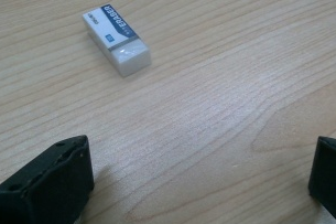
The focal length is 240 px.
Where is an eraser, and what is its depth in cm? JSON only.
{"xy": [116, 32], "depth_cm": 12.3}
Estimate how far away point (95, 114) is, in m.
0.115
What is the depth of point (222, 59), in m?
0.131
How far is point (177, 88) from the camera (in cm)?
12.2
